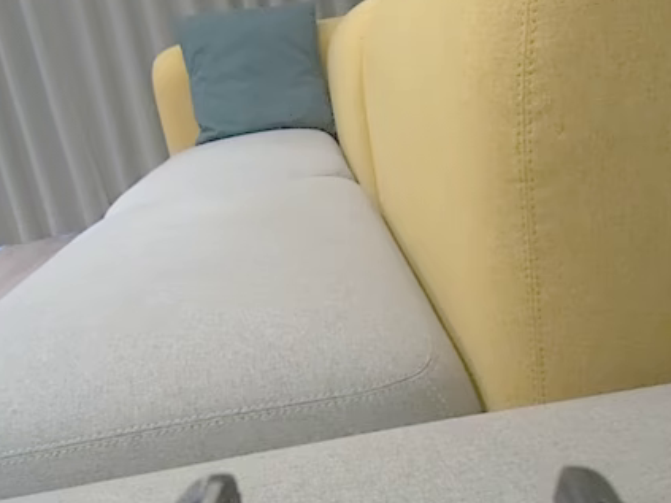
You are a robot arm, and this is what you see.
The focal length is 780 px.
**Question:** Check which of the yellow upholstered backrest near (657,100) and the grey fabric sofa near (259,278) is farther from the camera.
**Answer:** grey fabric sofa

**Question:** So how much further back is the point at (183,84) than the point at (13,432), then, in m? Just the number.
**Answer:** 2.270

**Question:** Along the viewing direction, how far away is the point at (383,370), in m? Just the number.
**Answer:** 0.633

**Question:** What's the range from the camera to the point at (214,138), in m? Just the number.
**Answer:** 2.766

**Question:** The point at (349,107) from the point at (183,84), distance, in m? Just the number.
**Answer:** 1.147

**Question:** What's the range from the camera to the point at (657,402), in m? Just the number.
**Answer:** 0.423

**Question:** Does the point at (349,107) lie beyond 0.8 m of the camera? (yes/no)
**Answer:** yes

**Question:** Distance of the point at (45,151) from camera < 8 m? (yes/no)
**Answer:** yes

